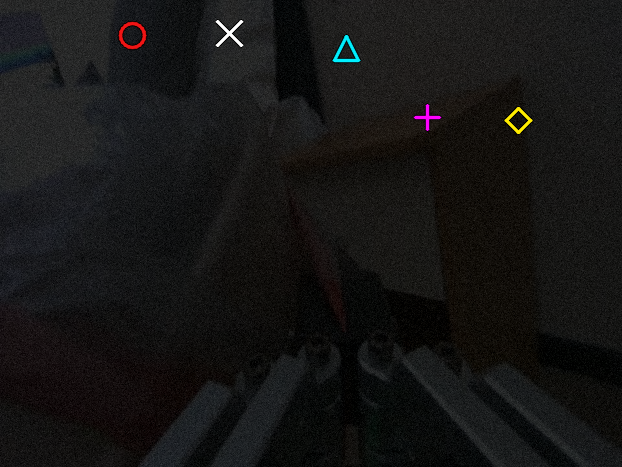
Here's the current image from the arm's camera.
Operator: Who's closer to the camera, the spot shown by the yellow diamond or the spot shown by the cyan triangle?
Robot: Of the two, the spot shown by the yellow diamond and the spot shown by the cyan triangle, the one nearest the camera is the spot shown by the yellow diamond.
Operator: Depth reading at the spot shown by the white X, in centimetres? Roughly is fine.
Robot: From the lens, the spot shown by the white X is about 78cm away.
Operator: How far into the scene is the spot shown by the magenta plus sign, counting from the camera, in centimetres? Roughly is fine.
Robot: The distance from the camera to the spot shown by the magenta plus sign is 46cm.
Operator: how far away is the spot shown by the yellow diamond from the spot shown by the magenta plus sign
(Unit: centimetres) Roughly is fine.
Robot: As the crow flies, the spot shown by the magenta plus sign to the spot shown by the yellow diamond is 21cm.
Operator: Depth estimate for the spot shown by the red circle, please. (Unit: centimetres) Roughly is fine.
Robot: Measured from the camera, the spot shown by the red circle is 72cm away.
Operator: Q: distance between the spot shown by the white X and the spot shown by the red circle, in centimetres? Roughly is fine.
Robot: Measured in 3D, the distance from the spot shown by the white X to the spot shown by the red circle is 22cm.
